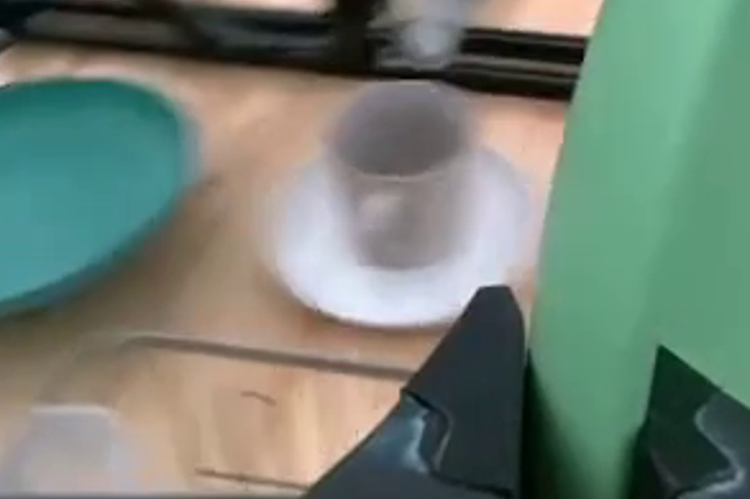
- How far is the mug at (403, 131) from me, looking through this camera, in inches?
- The depth is 23.7 inches.
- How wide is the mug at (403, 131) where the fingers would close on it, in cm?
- Somewhere near 9.2 centimeters.
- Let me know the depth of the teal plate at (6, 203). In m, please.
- That's 0.631 meters.
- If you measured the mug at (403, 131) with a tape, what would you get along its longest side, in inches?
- Roughly 5.1 inches.
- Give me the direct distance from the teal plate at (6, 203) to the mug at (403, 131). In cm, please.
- Around 30.7 centimeters, point to point.
